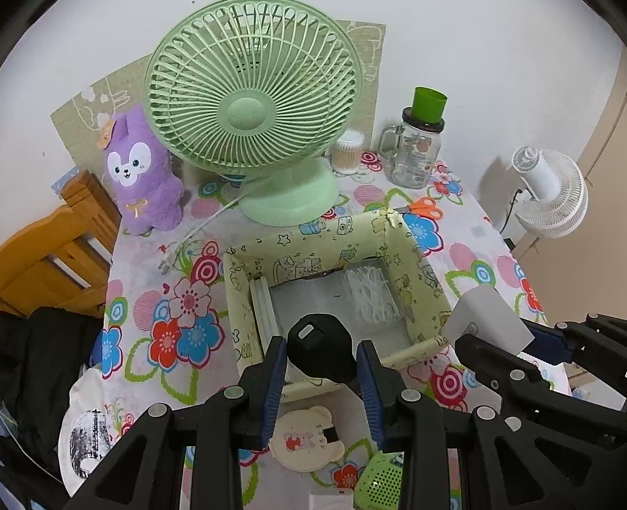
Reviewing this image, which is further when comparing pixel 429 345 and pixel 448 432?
pixel 429 345

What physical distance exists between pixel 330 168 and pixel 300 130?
25.6 centimetres

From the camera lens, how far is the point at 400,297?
0.953ft

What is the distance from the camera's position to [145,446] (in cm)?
4.7

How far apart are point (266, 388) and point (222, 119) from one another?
0.216 meters

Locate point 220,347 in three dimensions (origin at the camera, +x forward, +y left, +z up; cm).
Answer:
(28.7, 11.5, -11.2)

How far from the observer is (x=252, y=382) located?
0.082 meters

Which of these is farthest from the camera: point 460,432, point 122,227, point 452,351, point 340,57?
point 122,227

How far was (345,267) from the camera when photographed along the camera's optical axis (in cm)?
31.9

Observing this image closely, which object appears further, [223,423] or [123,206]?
[123,206]

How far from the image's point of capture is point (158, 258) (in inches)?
14.49

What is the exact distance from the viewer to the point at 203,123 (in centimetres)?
19.8

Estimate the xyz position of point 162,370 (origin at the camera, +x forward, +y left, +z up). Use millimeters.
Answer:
(268, 199, -145)

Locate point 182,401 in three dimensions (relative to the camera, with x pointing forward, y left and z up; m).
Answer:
(0.246, 0.163, -0.175)

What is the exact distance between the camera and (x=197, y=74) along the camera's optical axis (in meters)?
0.157

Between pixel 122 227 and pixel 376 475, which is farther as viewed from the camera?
pixel 122 227

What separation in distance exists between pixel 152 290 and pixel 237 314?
21.4cm

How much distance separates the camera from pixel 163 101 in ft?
0.569

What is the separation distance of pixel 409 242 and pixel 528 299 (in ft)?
0.884

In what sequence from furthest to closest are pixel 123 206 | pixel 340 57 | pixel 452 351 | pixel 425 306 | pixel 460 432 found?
pixel 123 206
pixel 452 351
pixel 425 306
pixel 340 57
pixel 460 432

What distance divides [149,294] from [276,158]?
0.272m

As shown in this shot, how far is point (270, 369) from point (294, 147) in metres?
0.221

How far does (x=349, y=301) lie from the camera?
31.2 cm
